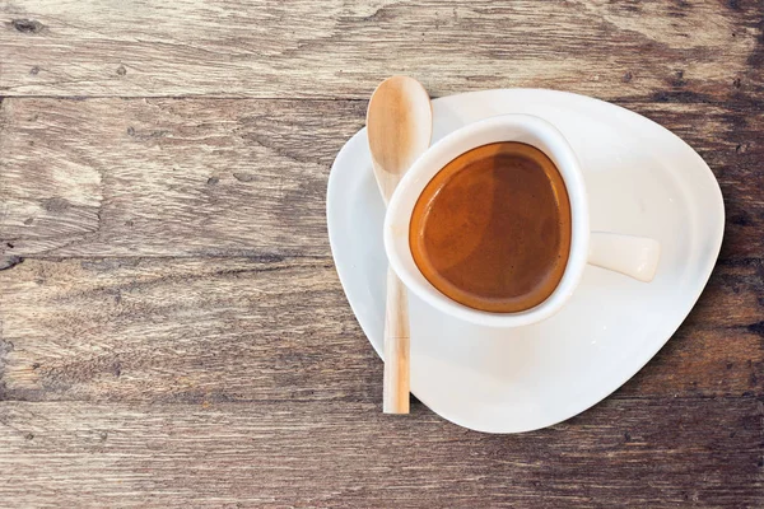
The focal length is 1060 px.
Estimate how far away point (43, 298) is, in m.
0.437
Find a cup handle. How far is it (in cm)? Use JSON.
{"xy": [625, 255], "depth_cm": 36.5}
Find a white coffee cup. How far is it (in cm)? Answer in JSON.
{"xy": [581, 237], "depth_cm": 36.0}
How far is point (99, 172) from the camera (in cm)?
43.9
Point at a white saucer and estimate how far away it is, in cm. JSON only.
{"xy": [601, 299], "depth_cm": 40.5}
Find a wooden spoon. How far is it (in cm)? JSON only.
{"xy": [390, 166], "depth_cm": 40.4}
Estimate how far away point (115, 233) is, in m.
0.438
